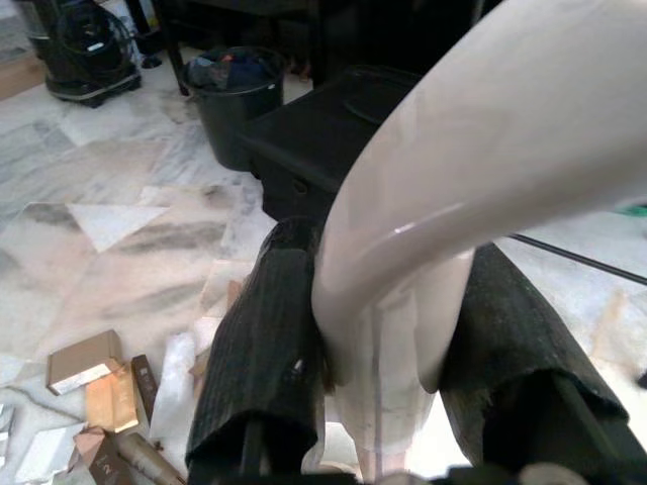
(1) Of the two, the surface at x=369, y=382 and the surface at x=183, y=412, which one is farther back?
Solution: Farther: the surface at x=183, y=412
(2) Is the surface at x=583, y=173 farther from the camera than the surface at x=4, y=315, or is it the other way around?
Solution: The surface at x=4, y=315, by depth.
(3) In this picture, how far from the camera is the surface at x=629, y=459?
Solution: Roughly 7.5 cm from the viewpoint.
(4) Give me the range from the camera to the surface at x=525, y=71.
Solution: Its depth is about 6.7 cm.
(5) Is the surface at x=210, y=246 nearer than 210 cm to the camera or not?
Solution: yes
